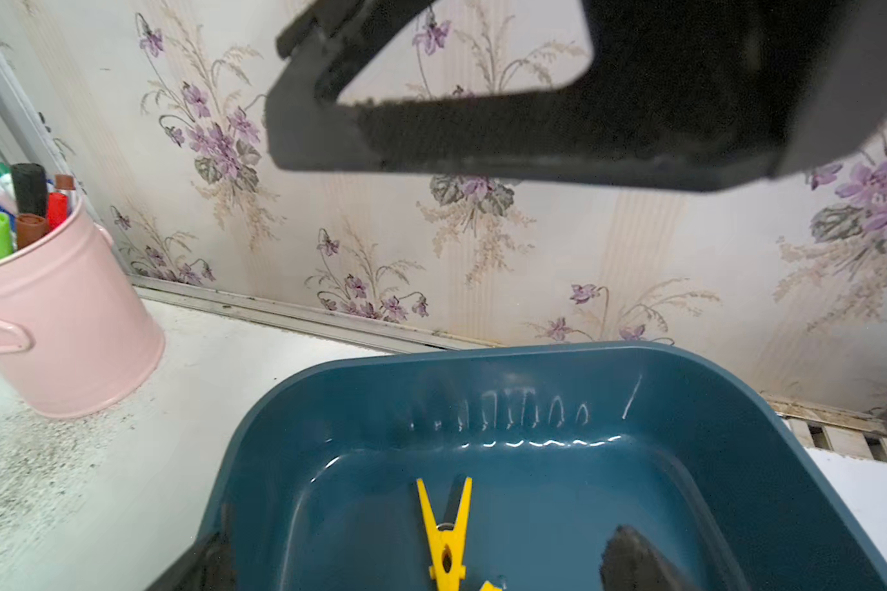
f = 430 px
Is the yellow clothespin at x=446, y=541 less than 0.22 m from the gripper's fingertips? (Y/N)
Answer: Y
lateral delta fingertips to the dark blue tub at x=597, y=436
Measure in m.
Answer: 0.101 m to the right
How far away along the pointing direction is the dark blue tub from the gripper fingertips in m?
Answer: 0.127 m
